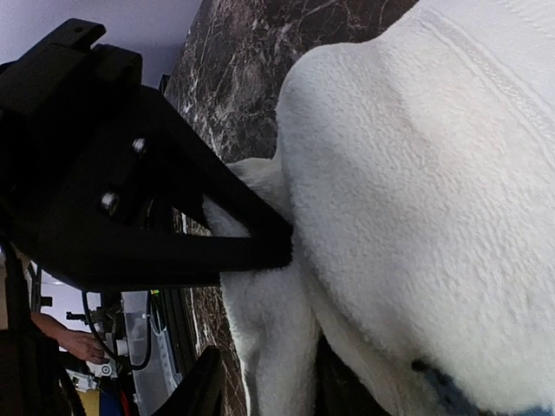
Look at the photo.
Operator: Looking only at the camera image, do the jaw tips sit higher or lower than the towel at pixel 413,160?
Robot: lower
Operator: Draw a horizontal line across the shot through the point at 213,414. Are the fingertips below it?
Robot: no
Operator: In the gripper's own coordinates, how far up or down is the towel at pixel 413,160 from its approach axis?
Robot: up 68 mm
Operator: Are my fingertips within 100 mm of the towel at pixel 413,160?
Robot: yes
